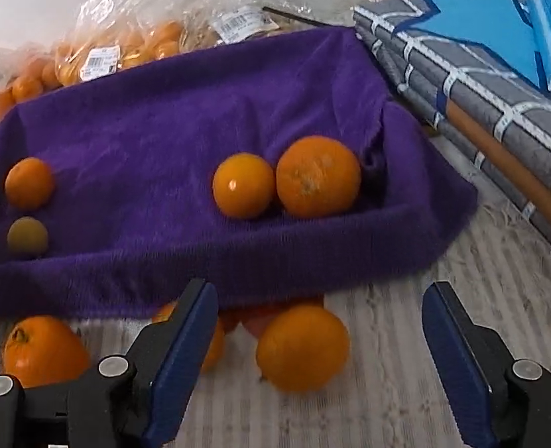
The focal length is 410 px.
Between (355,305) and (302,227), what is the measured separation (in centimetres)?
4.4

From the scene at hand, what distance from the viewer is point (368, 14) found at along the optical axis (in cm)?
25.9

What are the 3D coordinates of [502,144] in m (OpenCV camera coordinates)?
(0.109, -0.037, 0.172)

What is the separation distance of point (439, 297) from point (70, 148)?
31.4 centimetres

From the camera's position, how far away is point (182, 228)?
0.719 ft

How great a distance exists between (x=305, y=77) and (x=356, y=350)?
20.1cm

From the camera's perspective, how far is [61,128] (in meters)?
0.327

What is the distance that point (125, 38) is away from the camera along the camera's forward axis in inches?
14.65

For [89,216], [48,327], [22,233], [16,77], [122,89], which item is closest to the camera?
[48,327]

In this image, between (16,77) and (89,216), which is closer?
(89,216)

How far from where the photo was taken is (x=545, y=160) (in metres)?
0.150

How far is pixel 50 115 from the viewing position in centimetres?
32.7

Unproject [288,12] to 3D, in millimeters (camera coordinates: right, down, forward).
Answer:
(9, -190, 332)

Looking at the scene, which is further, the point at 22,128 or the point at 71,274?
the point at 22,128

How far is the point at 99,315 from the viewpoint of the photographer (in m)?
0.192

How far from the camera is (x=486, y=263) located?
17.1 cm

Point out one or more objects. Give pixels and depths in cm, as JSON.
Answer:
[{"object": "small orange", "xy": [30, 183], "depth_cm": 24.9}, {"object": "greenish fruit", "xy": [28, 236], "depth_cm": 21.8}, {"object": "leafy stem", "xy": [22, 335], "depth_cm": 15.3}]

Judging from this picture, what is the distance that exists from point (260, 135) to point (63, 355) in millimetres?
181
